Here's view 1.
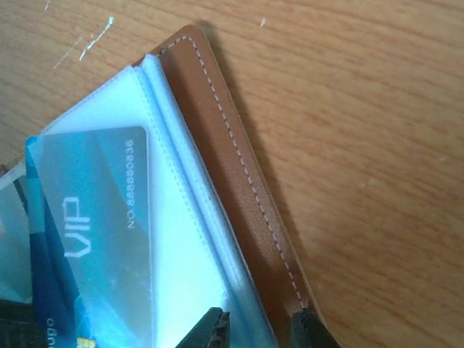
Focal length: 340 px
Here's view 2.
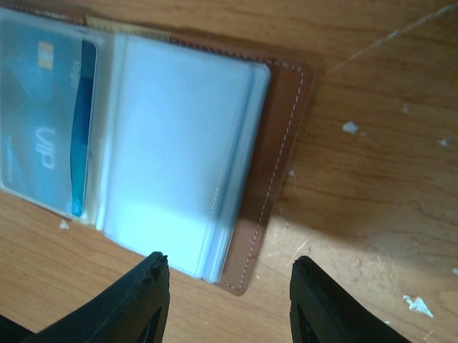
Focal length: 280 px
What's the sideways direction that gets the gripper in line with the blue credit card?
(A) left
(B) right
A
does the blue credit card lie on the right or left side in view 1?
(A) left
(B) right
A
